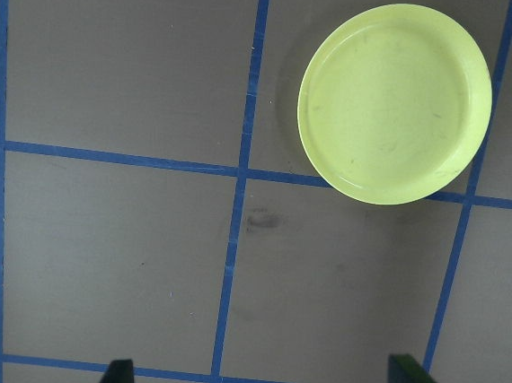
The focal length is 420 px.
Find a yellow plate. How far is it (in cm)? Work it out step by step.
Location: (394, 103)
Edges: (322, 177), (467, 31)
Apparent span = sqrt((467 - 322)**2 + (177 - 31)**2) = 206 px
Actual span ~ 18.7 cm
Depth = focal length * actual span / apparent span = 420 * 18.7 / 206 = 38.1 cm
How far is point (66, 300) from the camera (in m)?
0.455
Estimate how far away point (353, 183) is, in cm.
42.3
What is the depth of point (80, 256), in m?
0.445
